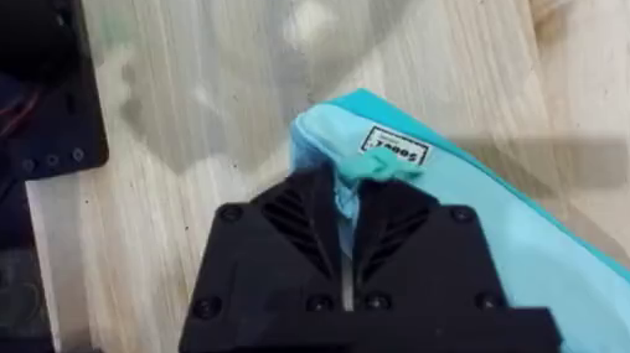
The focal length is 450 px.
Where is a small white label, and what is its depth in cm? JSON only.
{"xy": [382, 138], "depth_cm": 21.3}
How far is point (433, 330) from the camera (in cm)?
11.2
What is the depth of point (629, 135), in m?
0.256
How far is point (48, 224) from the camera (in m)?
0.325
